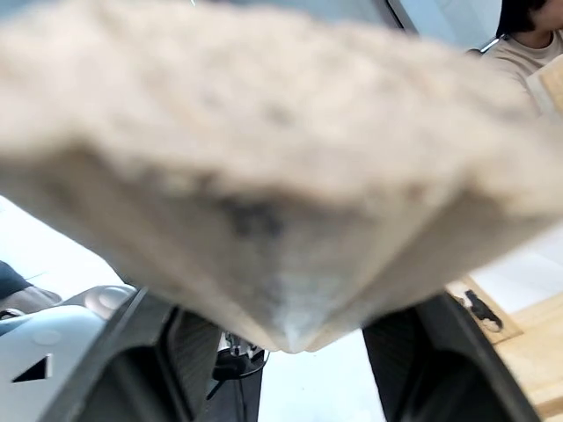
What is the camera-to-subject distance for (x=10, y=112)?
36 millimetres

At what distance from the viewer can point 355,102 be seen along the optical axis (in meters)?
0.048

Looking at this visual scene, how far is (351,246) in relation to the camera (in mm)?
47

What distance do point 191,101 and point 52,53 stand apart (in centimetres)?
2.3

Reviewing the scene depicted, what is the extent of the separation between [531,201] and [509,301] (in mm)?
407

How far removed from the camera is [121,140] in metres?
0.037

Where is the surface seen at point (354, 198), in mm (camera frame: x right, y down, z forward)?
(11, -4, 40)

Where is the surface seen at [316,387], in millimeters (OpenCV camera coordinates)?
(50, 261, 428)

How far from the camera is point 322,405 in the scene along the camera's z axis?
15.31 inches

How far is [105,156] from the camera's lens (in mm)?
37

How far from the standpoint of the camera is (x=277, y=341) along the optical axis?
8.2 centimetres

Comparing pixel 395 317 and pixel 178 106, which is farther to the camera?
pixel 395 317

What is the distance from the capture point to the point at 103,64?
42mm

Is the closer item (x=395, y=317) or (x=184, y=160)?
(x=184, y=160)

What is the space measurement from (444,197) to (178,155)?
40 mm

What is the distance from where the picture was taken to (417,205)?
0.139 feet

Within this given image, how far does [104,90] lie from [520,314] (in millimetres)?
439

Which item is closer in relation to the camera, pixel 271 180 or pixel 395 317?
pixel 271 180

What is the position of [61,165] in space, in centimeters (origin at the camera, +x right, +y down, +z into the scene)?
(-3.2, -0.8, 3.8)
